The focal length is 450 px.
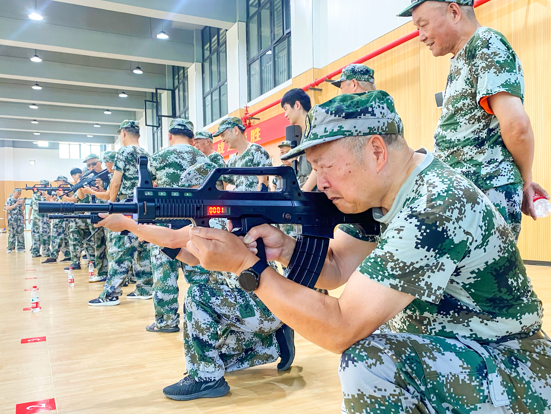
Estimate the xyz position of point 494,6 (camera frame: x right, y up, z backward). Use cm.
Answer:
(258, 236, -522)

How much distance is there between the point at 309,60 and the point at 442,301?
7.66 meters

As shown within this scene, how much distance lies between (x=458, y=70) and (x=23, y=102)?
17754 millimetres

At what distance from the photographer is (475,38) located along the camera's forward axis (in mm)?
1504

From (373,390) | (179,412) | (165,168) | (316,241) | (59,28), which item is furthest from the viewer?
(59,28)

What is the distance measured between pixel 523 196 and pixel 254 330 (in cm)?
125

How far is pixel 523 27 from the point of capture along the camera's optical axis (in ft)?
16.2

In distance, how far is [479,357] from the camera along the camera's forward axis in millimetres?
970

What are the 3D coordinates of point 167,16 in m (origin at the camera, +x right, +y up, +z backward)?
(-2.31, 4.09, -9.69)

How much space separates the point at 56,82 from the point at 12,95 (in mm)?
2294

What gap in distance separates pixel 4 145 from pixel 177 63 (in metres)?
14.5

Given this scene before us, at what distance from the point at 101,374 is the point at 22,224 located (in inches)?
395

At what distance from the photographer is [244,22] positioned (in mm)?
10573

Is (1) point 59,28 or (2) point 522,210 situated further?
(1) point 59,28

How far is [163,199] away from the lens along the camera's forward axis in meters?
1.23

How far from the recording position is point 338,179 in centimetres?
110

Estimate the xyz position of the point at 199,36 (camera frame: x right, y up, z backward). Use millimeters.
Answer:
(-2195, 4889, -12960)

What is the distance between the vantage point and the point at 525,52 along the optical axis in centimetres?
496

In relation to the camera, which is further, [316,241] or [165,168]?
[165,168]

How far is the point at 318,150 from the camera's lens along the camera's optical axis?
1083 mm

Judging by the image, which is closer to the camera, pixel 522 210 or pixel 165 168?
pixel 522 210

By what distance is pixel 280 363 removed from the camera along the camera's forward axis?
7.24 feet

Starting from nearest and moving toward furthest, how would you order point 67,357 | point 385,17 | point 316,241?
point 316,241 → point 67,357 → point 385,17
